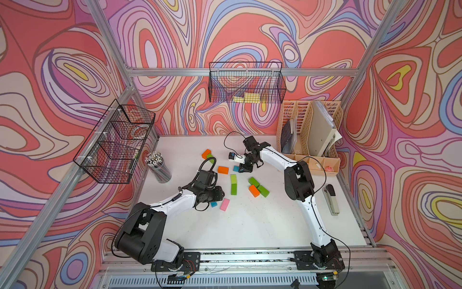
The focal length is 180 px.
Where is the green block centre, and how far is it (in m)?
(233, 187), 0.974 m
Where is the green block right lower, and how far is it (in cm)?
(264, 192), 93.9 cm
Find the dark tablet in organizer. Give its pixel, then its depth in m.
(288, 140), 1.060 m
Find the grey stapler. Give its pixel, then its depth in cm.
(329, 191), 91.3 cm
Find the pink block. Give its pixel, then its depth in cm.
(225, 202), 92.0 cm
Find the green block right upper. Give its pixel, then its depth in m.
(252, 180), 0.988 m
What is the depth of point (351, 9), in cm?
74.5
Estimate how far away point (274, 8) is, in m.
0.750
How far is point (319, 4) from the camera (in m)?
0.735
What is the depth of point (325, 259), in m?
0.647
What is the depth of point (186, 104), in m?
1.089
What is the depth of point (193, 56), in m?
0.878
